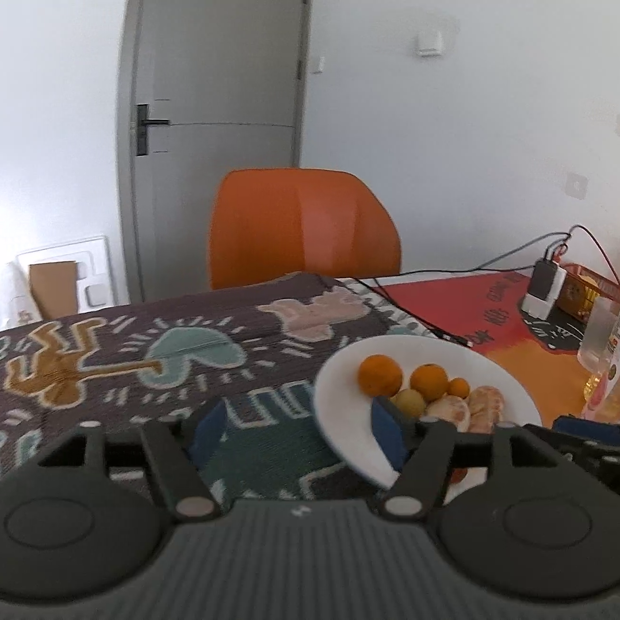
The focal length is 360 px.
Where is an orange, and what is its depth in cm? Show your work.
Location: (379, 375)
Edges: (357, 375), (402, 375)
Apparent size = 402 - 357 = 45 px
Physical size ≈ 4.2 cm
Distance = focal length * physical size / apparent size = 360 * 4.2 / 45 = 33.6 cm
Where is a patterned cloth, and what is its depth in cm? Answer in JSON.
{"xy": [6, 392], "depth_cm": 27.3}
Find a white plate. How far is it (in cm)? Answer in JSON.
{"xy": [342, 408], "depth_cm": 28.7}
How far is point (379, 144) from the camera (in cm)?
116.5
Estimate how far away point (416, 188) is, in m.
1.066
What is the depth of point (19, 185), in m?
1.108
